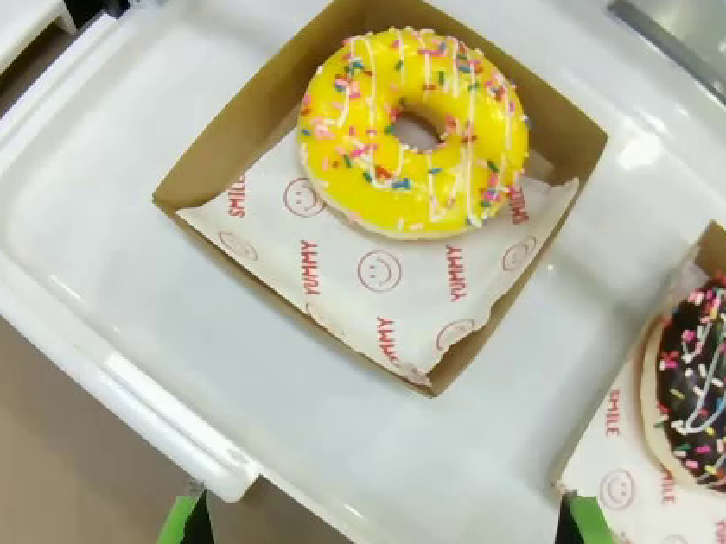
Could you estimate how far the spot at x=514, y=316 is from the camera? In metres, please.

Maybe 0.258 metres.

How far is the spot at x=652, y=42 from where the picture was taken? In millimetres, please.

It's about 297 millimetres away.

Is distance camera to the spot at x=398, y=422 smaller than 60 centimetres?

Yes

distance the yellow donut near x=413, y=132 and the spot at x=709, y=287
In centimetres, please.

Close to 14.5 centimetres.

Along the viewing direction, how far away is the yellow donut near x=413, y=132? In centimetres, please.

About 26.3 centimetres from the camera.

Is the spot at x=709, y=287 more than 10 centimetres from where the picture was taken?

Yes

